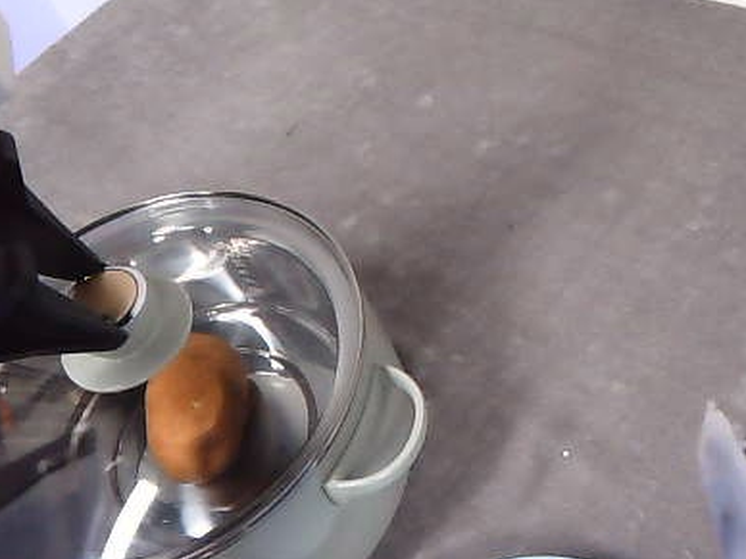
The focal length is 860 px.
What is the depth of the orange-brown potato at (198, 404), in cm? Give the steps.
Actual size ≈ 8.8 cm
Edges: (198, 333), (198, 486)
Size in the image = 486 - 333 = 153 px
Depth = focal length * actual size / size in the image = 860 * 8.8 / 153 = 49.5 cm
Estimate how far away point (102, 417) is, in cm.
54.4
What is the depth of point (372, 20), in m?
0.816
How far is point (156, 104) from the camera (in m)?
0.809
